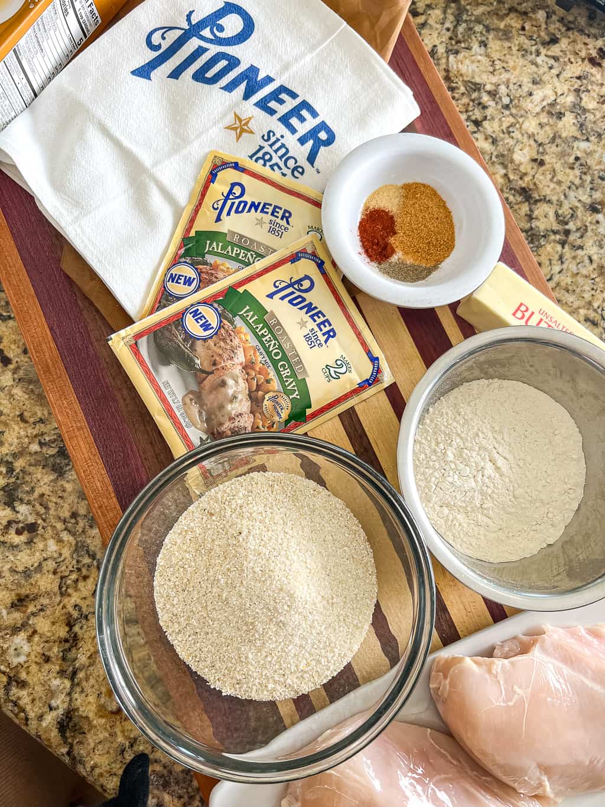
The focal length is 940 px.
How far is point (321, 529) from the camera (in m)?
0.56
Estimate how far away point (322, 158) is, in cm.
60.4
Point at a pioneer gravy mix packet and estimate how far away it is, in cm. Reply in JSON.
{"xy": [254, 352], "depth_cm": 59.3}
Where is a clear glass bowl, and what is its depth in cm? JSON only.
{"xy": [188, 693], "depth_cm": 56.4}
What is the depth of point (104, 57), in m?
0.60
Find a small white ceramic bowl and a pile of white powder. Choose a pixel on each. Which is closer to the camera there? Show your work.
Small white ceramic bowl: at (451, 187), depth ≈ 59.4 cm
Pile of white powder: at (265, 586), depth ≈ 53.6 cm
Comparison: 53.6 < 59.4
Closer: pile of white powder
